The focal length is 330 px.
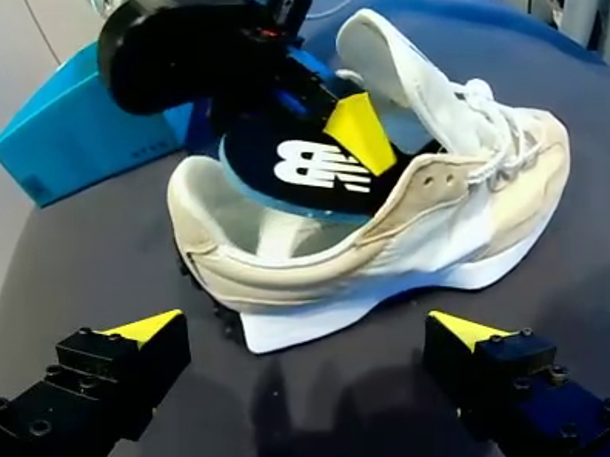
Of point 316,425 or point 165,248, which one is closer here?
point 316,425

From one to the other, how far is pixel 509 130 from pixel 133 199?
37.6 centimetres

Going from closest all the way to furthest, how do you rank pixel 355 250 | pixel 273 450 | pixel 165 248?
1. pixel 355 250
2. pixel 273 450
3. pixel 165 248

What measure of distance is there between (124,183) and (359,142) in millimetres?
346

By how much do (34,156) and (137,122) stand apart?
18.3 centimetres

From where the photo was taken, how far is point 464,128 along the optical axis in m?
0.13

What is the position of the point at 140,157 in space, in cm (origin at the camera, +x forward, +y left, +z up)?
(37.4, 21.2, 8.7)

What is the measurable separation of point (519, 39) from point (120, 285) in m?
0.63

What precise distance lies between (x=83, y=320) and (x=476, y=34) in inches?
25.32

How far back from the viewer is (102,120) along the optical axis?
0.32 meters

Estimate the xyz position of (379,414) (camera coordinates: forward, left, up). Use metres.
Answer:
(0.167, -0.043, -0.111)

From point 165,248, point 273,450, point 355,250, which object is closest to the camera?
point 355,250

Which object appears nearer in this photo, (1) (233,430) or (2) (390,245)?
(2) (390,245)

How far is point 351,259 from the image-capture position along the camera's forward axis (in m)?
0.14

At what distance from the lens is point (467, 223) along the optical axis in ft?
0.53

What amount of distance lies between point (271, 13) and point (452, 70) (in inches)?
11.85

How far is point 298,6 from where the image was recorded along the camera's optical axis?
0.481 ft

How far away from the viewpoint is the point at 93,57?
0.54 m

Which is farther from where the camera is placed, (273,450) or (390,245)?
(273,450)

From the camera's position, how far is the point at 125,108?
0.14 meters

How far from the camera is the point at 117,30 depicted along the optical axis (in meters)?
0.11

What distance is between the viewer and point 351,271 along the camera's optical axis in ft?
0.49

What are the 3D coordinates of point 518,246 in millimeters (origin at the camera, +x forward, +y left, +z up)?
(179, -138, -16)
